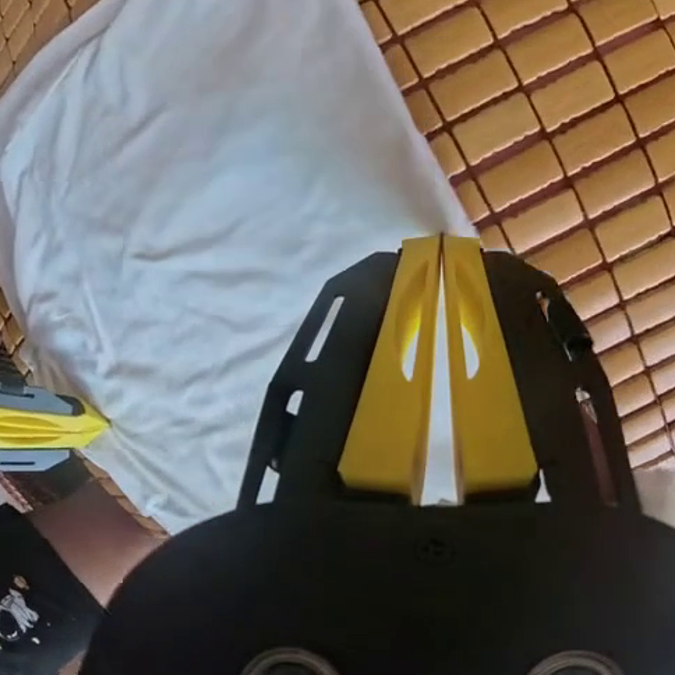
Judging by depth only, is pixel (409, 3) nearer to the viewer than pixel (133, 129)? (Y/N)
Y
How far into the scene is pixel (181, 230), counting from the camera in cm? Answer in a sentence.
Pixel (181, 230) is at a depth of 22.4 centimetres.
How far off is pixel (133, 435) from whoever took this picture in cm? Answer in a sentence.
The camera is separated from pixel (133, 435) by 33.4 centimetres.
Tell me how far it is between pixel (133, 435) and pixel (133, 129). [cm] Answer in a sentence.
Pixel (133, 435) and pixel (133, 129) are 24.9 centimetres apart.
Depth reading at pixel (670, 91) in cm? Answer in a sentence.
Seen from the camera, pixel (670, 91) lies at a depth of 11.5 centimetres.
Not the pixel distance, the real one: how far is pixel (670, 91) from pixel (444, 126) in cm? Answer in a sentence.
The distance from pixel (670, 91) to pixel (444, 126) is 11.9 centimetres.
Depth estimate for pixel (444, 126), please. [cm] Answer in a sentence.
From where the picture was taken, pixel (444, 126) is about 15.8 centimetres away.
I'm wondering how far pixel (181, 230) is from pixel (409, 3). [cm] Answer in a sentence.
Pixel (409, 3) and pixel (181, 230) are 17.6 centimetres apart.
